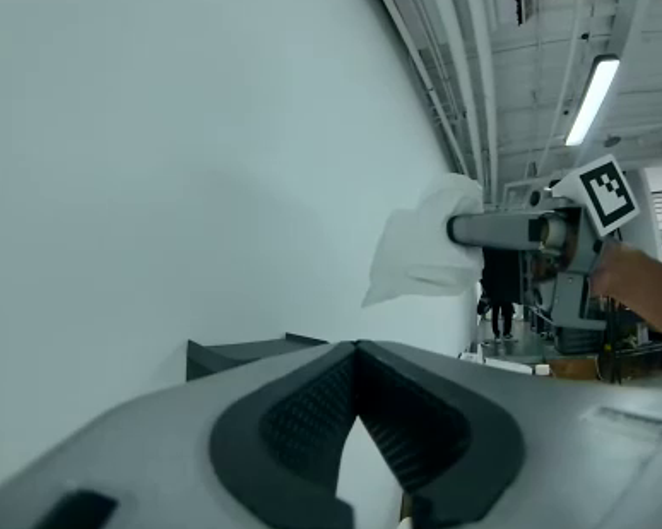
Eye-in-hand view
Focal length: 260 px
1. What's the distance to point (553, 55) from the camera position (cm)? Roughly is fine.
About 122 centimetres
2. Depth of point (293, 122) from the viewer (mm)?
About 473 millimetres
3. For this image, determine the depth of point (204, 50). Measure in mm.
About 286 millimetres
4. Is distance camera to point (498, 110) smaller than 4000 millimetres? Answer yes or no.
Yes
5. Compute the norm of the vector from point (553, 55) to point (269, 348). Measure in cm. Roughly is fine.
About 268 centimetres
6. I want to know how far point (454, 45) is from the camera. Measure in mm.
About 1070 millimetres
